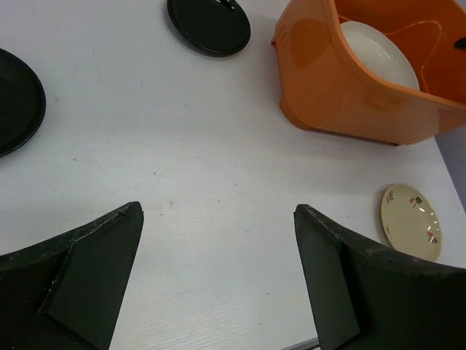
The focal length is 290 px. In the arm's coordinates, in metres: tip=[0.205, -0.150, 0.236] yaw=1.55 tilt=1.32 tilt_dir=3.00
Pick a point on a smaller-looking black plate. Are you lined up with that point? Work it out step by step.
Smaller-looking black plate: at (215, 25)
Going straight down, the gripper lands at: (142, 259)
Gap right in the image ≈ 0.069 m
Gap up in the image ≈ 0.387 m
Image right, in the arm's axes = (cos(yaw), sin(yaw)) = (cos(1.55), sin(1.55)) = (0.021, 1.000)
Image up, in the arm's axes = (-sin(yaw), cos(yaw)) = (-1.000, 0.021)
Move = gap right * image right + gap up * image up = 0.069 * (0.021, 1.000) + 0.387 * (-1.000, 0.021) = (-0.386, 0.077) m
Target = tip + move = (0.205, -0.150) + (-0.386, 0.077) = (-0.181, -0.073) m
Distance to move = sqrt((-0.386)^2 + 0.077^2) = 0.394 m
Lined up (within 0.02 m)? 0.394 >= 0.02, so no
